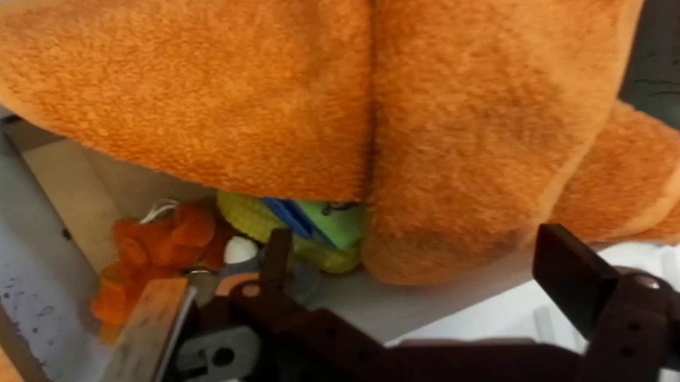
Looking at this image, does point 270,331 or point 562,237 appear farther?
point 562,237

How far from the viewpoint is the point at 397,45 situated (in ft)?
0.46

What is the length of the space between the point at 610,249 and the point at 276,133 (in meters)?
0.16

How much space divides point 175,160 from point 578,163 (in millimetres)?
150

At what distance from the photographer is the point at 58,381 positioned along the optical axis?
197mm

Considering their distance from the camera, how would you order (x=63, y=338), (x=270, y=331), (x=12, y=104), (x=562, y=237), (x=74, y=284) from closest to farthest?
(x=270, y=331), (x=562, y=237), (x=12, y=104), (x=63, y=338), (x=74, y=284)

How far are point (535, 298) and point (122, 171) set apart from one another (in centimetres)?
22.5

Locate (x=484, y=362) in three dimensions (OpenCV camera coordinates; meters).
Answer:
(0.028, 0.033, 0.085)

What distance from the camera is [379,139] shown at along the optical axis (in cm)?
15.4

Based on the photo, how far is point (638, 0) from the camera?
6.84 inches

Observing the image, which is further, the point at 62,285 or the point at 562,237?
the point at 62,285

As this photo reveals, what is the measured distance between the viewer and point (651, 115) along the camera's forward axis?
0.23 metres

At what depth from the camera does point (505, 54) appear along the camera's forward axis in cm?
13.8

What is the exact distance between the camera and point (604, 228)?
0.584ft

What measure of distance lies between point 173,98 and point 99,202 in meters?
0.13

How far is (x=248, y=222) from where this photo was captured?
222mm

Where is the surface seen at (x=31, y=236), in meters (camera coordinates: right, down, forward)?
(-0.152, 0.022, 0.222)
